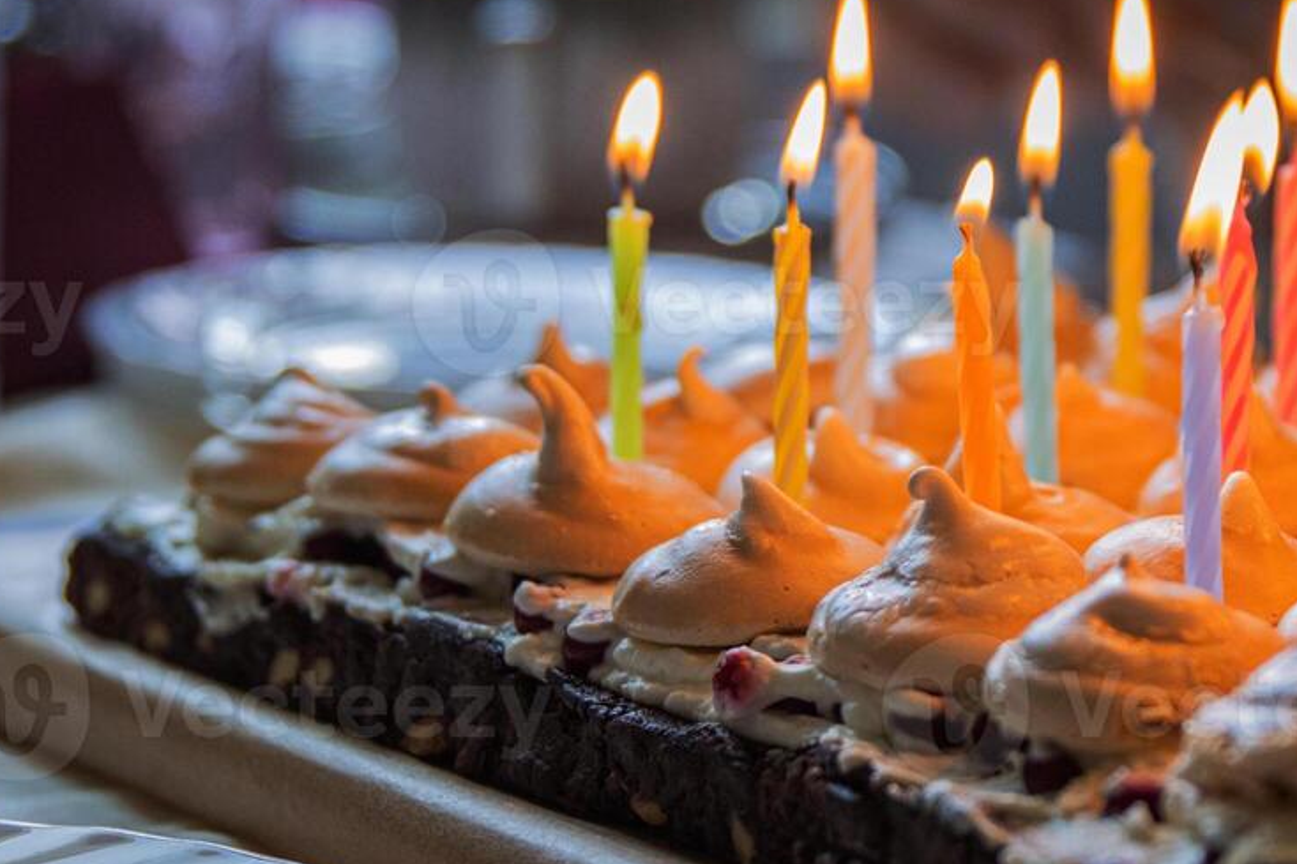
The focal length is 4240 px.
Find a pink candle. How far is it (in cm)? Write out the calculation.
Location: (1204, 359)
Endpoints: (1198, 587), (1234, 105)
Size in pixels = √((1234 − 1198)² + (587 − 105)²) = 483 px
True size ≈ 6.3 cm
Depth = focal length × true size ÷ size in pixels = 4240 × 6.3 ÷ 483 = 55.3 cm
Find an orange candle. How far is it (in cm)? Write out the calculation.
Location: (794, 301)
Endpoints: (783, 488), (813, 83)
Size in pixels = √((813 − 783)² + (488 − 83)²) = 406 px
True size ≈ 5.9 cm
Depth = focal length × true size ÷ size in pixels = 4240 × 5.9 ÷ 406 = 61.6 cm
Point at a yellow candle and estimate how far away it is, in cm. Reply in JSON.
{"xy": [1133, 184], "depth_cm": 66.9}
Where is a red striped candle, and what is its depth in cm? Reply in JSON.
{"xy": [1294, 211], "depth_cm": 64.4}
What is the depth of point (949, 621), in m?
0.540
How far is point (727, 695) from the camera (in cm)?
55.0
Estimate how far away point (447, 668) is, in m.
0.590
